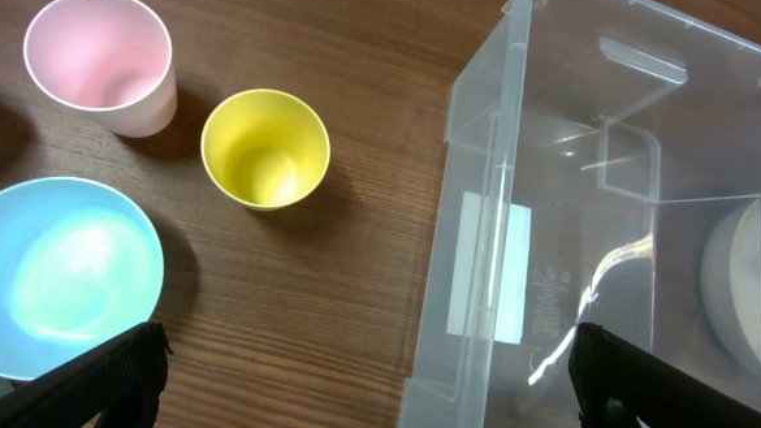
How far in the gripper's pointing direction does the container @ (x=618, y=122) lie beyond the fingertips? Reply in plain English.
Answer: The container @ (x=618, y=122) lies ahead of the gripper tips, along the gripper axis, by 339 mm.
Sideways and up-down adjustment to point the claw at the pink cup @ (x=98, y=42)? Reply in plain English.
Answer: For a straight-on approach to the pink cup @ (x=98, y=42), shift the end effector 184 mm left and 41 mm up.
Checking alignment with the light blue bowl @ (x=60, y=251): does the arm go left or right? Reply in plain English.
Answer: To grasp the light blue bowl, the jaws have to slide left.
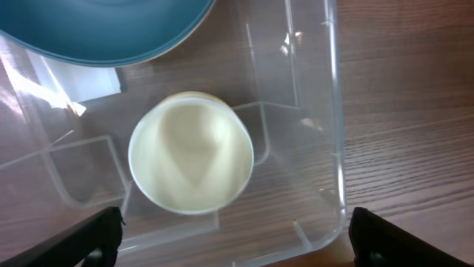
How far in the gripper's pointing direction does the container @ (x=255, y=58) lie beyond the fingertips? Reply in plain English.
Answer: The container @ (x=255, y=58) lies ahead of the gripper tips, along the gripper axis, by 200 mm.
Sideways and up-down adjustment to point the claw at the light blue bowl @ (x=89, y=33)? Reply in plain English.
Answer: For a straight-on approach to the light blue bowl, shift the end effector 124 mm left and 60 mm up.
Checking alignment with the container @ (x=255, y=58): does the arm go left or right? Reply in plain English.
Answer: To grasp the container @ (x=255, y=58), the jaws have to slide right.
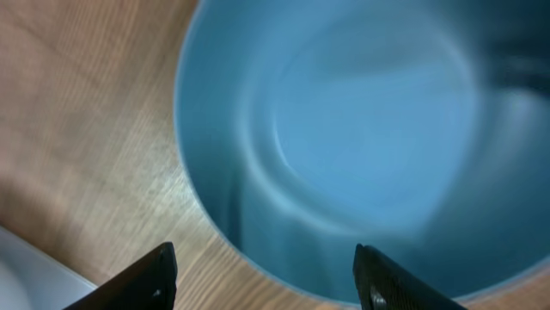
How far in the gripper's pointing direction does the light blue bowl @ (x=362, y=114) lie beyond the fingertips? Reply in plain English.
Answer: The light blue bowl lies ahead of the gripper tips, along the gripper axis, by 91 mm.
Sideways and up-down adjustment to point the claw at the light blue bowl? Reply in plain English.
Answer: For a straight-on approach to the light blue bowl, shift the end effector 54 mm right and 23 mm up.
